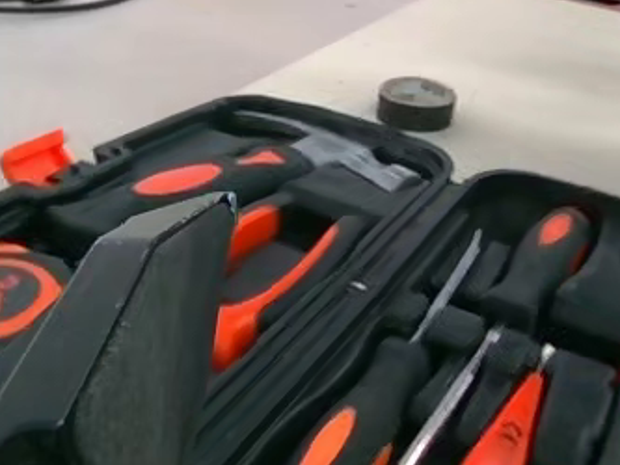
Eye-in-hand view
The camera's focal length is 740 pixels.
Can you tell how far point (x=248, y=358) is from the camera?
9.0 in
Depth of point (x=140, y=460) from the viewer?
2.9 in
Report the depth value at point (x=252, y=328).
9.8 in
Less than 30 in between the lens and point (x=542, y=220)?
Yes
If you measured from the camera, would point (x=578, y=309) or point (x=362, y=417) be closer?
Point (x=362, y=417)
